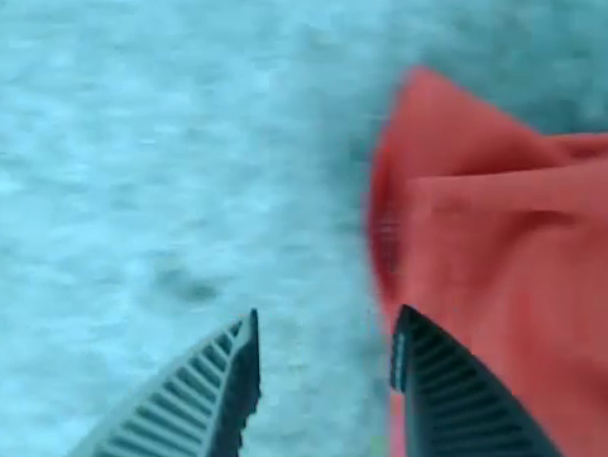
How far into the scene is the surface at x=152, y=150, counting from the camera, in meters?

0.17 m.

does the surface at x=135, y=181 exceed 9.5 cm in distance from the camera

Yes.

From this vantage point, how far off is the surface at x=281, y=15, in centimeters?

16 cm.

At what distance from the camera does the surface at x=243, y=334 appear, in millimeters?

116 mm.

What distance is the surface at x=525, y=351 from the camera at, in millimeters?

176 mm.

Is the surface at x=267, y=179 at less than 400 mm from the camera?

Yes.

